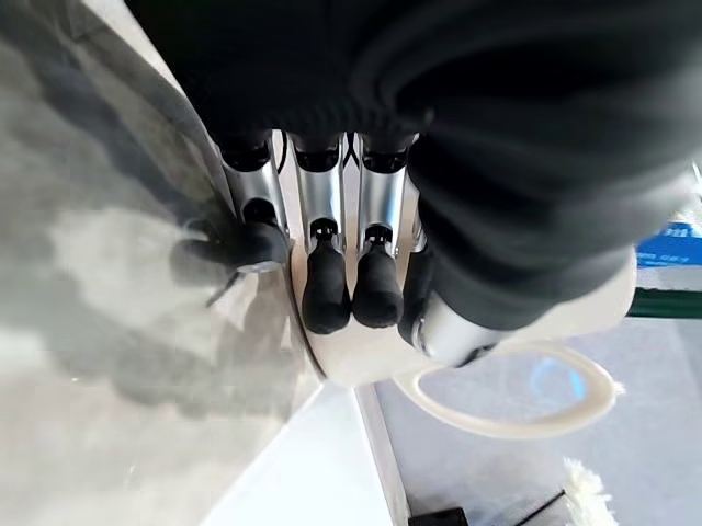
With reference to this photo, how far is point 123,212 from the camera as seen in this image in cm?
6.4

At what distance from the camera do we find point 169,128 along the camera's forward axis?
0.266 ft

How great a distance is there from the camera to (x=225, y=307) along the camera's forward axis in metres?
0.098

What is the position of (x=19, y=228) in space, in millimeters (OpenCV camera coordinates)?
(-45, -8, 45)

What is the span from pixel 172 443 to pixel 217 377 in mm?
22

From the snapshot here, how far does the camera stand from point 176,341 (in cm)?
7.5

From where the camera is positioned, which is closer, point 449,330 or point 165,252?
point 165,252

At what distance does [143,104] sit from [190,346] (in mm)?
54

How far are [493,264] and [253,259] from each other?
70 millimetres

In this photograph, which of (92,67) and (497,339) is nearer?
(92,67)

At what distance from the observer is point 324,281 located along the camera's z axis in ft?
0.402

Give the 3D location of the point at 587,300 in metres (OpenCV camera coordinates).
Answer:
(0.102, 0.007, 0.154)

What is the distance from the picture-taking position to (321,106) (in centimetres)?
6.5

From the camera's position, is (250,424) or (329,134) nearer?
(329,134)

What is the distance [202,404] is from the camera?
0.272ft

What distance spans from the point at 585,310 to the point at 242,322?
148 mm

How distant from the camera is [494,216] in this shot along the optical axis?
6.0 centimetres
